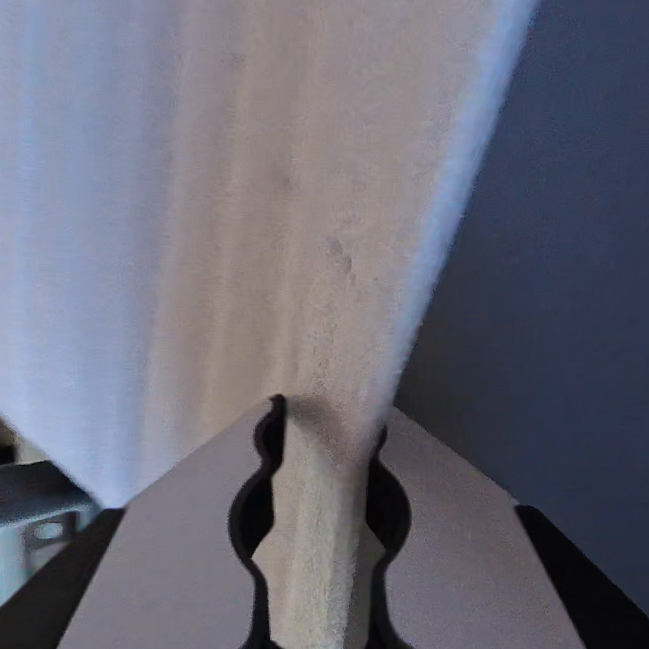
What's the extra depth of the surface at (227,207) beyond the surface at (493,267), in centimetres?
3.4 cm
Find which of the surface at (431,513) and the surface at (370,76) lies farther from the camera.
The surface at (370,76)
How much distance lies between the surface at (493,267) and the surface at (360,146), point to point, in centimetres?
3.8 cm
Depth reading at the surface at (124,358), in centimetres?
20.8 cm
